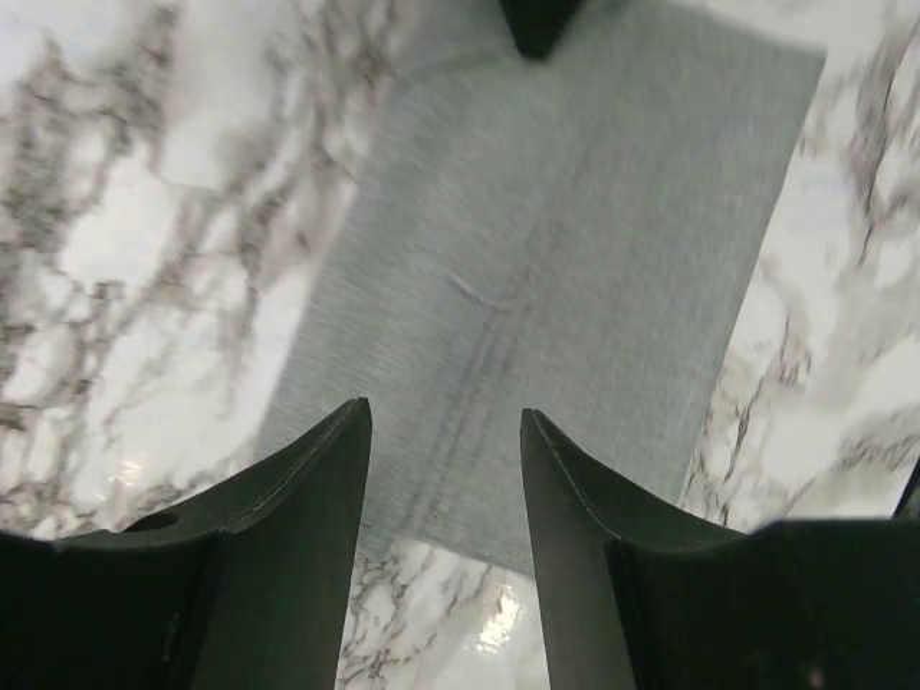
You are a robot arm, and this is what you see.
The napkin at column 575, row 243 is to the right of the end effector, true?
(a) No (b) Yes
b

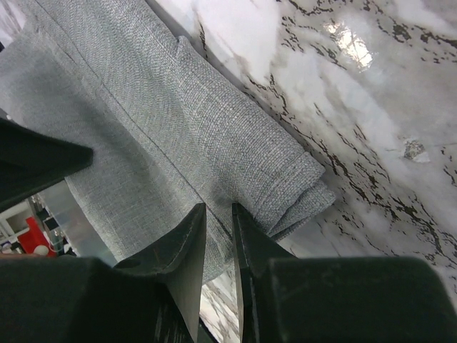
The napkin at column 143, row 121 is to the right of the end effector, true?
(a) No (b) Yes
a

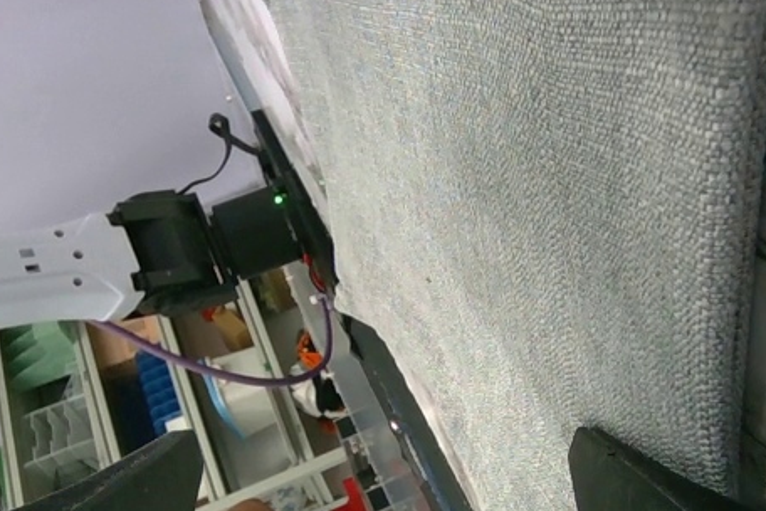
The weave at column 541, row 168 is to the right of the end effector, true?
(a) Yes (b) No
a

